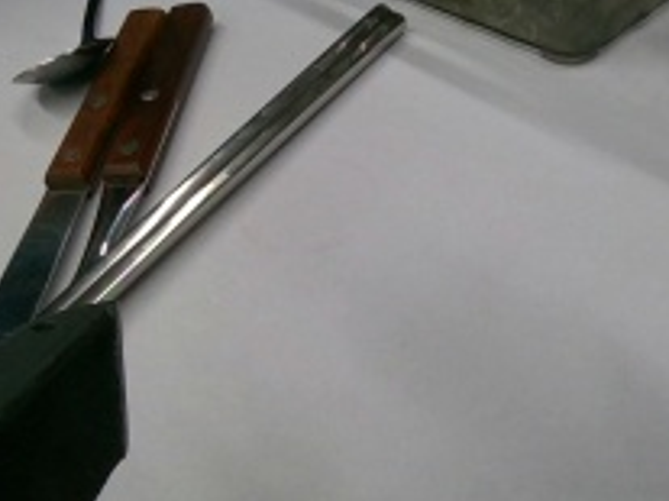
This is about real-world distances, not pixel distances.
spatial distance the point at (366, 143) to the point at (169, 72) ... 7.6 centimetres
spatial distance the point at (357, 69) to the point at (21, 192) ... 11.5 centimetres
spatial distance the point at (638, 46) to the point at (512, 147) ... 6.5 centimetres
